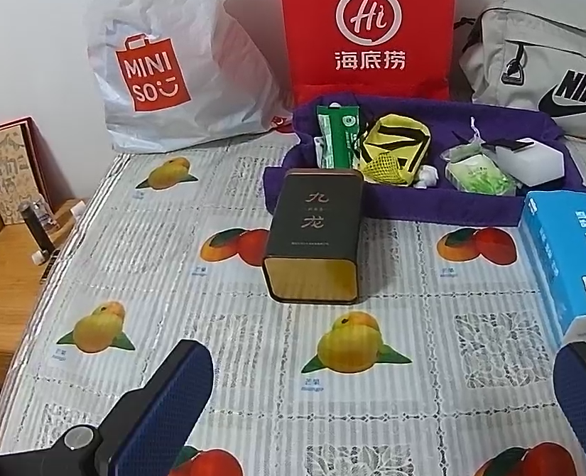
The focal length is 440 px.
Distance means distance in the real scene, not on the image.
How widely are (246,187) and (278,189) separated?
76 mm

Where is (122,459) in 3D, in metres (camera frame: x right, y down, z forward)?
(-0.035, 0.042, 0.073)

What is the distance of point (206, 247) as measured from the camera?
1.527 feet

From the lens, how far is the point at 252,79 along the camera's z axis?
0.564m

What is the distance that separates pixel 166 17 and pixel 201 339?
0.358 m

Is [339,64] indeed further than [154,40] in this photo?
Yes

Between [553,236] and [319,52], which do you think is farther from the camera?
[319,52]

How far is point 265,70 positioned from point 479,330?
0.443 meters

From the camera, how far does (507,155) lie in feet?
1.520

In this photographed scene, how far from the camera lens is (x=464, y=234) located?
43.1 cm

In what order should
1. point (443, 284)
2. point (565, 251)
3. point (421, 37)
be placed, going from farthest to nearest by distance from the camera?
point (421, 37) → point (443, 284) → point (565, 251)

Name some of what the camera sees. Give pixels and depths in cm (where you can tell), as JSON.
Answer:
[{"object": "purple cloth bag", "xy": [427, 206], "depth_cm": 43.8}, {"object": "yellow mesh pouch", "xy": [391, 150]}, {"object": "fruit-print table", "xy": [391, 475], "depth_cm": 27.3}, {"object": "white Miniso plastic bag", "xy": [163, 50], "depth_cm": 47.4}, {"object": "dark tea tin", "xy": [313, 234], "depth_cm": 36.9}, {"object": "red paper bag", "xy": [369, 13], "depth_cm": 50.7}]

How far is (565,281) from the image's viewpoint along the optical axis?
0.998 feet

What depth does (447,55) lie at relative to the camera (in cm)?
53.0

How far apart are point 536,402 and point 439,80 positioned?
0.447 m

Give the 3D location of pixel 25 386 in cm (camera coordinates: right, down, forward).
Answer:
(-27.4, 14.4, 35.8)

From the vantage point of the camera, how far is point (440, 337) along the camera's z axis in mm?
351

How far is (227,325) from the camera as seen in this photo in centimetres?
39.3
